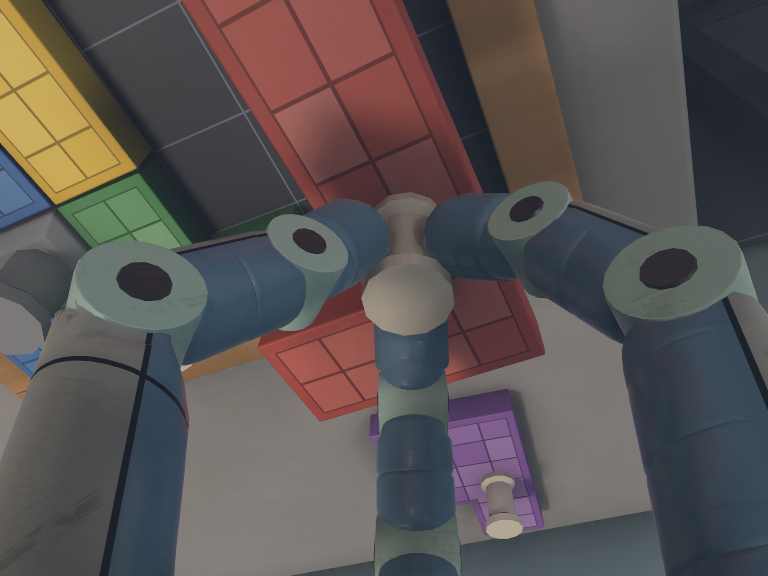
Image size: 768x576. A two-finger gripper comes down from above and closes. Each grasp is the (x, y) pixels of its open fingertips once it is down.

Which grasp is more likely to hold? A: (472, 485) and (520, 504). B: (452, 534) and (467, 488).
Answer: A

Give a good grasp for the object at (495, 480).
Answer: [[465, 486], [536, 495]]

